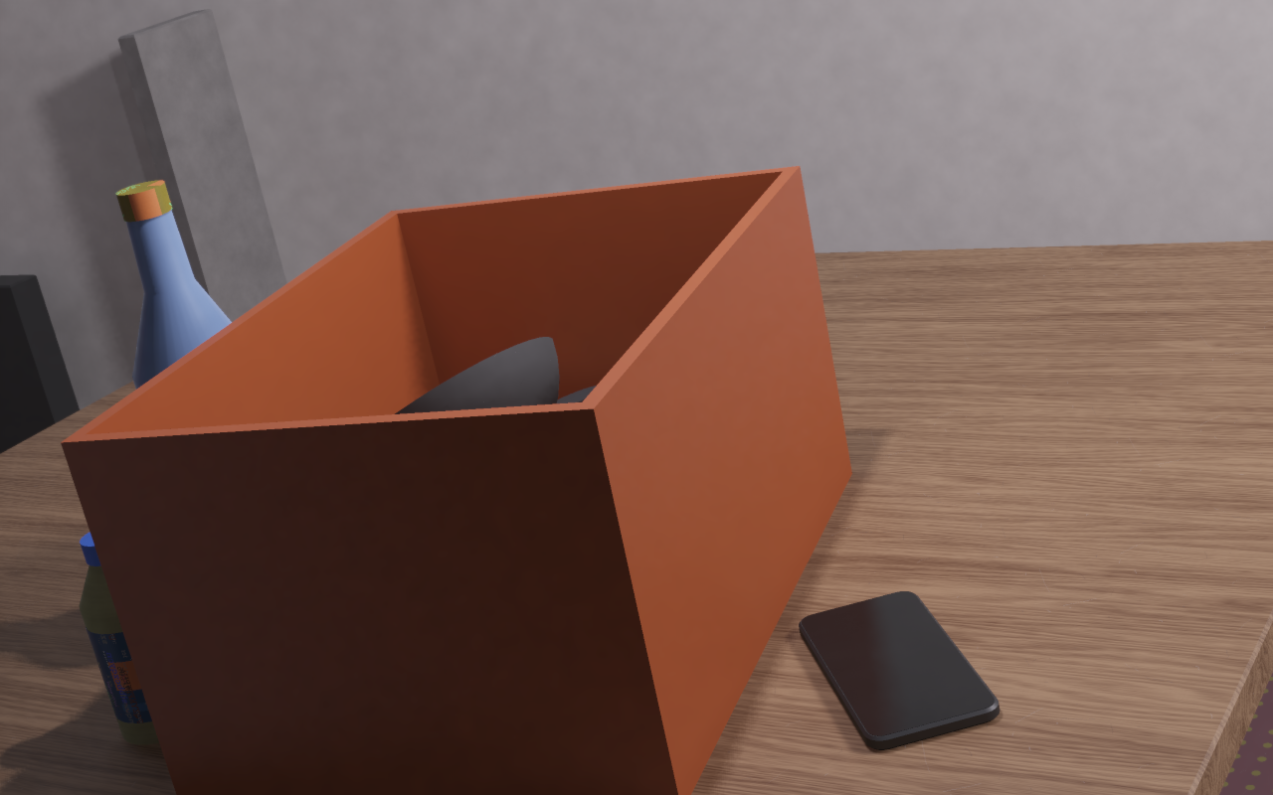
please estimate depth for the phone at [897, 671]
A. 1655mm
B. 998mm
B
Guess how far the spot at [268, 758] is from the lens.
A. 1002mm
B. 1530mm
A
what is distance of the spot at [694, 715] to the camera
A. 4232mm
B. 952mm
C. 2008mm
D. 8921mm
B
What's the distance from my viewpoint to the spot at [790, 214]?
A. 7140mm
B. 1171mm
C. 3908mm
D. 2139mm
B
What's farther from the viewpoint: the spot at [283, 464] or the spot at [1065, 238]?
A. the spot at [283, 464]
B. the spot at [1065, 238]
B
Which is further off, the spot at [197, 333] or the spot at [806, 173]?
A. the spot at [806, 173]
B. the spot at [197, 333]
A
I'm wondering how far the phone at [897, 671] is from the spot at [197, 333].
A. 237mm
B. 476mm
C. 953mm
B
